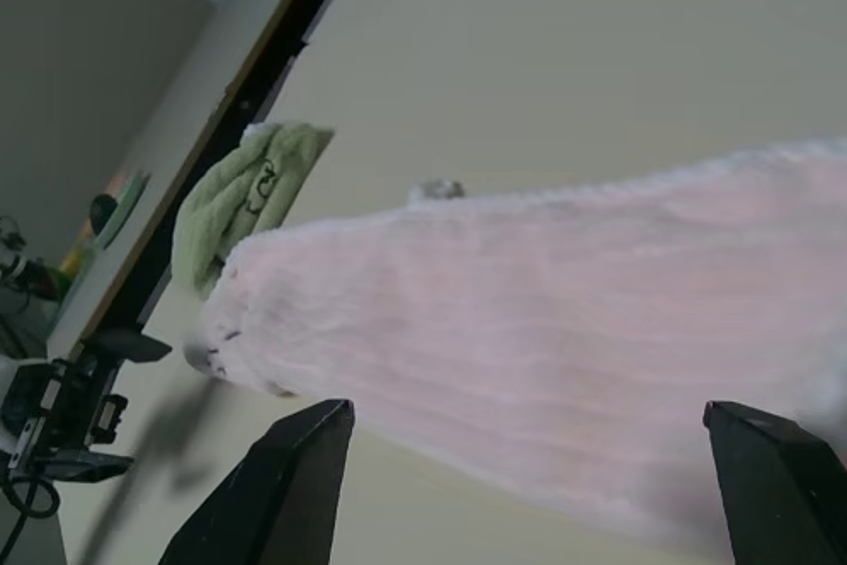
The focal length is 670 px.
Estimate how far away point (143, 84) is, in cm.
181.3
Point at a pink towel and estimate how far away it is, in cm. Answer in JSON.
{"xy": [543, 341], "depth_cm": 24.4}
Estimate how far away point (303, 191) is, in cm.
57.0
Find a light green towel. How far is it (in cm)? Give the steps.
Position in the image: (245, 196)
Opposite edges: (172, 266), (317, 127)
Span in pixels = √((317 − 172)² + (266 − 127)²) = 201 px
Actual span ≈ 17.1 cm
Depth = focal length × actual span / span in pixels = 670 × 17.1 / 201 = 57.0 cm
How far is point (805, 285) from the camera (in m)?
0.18
